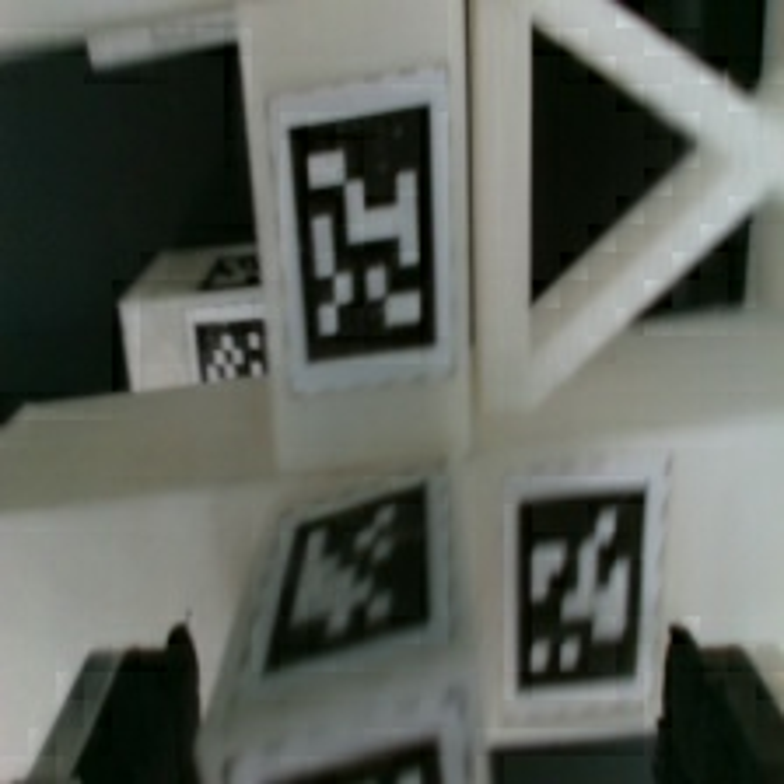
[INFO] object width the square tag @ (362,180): 2.3 centimetres.
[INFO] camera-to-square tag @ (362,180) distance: 7.7 centimetres.
